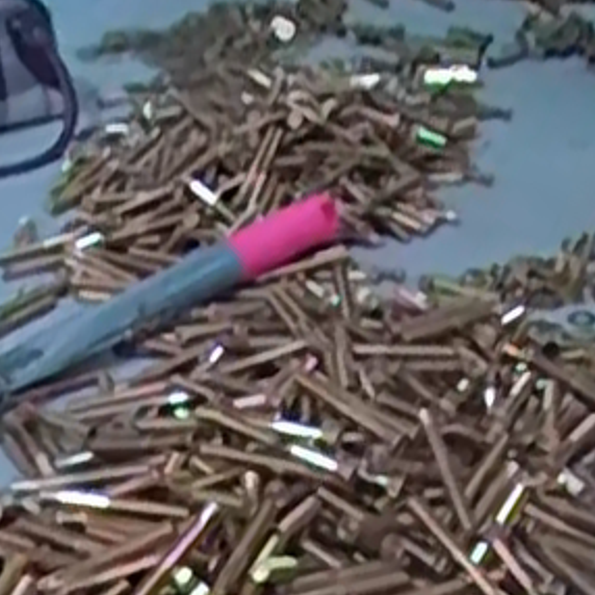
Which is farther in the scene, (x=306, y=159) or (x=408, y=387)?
(x=306, y=159)

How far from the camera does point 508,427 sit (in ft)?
1.631

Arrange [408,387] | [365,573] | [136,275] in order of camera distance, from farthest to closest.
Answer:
1. [136,275]
2. [408,387]
3. [365,573]

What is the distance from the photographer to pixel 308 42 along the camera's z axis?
110.6 cm

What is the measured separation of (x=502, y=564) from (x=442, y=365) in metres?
0.108

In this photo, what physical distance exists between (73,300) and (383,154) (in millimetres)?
212

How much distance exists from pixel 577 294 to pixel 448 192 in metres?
0.153

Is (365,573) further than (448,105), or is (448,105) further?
(448,105)

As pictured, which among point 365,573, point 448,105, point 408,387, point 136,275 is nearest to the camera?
point 365,573

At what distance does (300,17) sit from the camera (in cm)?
115.0

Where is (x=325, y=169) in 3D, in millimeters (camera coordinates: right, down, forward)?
(17, -77, 787)

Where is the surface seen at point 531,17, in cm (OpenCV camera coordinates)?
(19.5, -23.3, 108.3)

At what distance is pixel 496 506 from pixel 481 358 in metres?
0.083

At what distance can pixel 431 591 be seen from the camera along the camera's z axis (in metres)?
0.458

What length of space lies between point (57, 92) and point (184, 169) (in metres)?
0.192

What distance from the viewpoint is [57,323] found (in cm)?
70.6

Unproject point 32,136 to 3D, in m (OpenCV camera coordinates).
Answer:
(-0.187, -0.113, 0.939)

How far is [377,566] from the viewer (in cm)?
46.0

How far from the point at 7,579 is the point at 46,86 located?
555 millimetres

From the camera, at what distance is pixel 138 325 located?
2.199 feet

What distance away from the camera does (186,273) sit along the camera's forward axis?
27.97 inches

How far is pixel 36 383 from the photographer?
24.42 inches
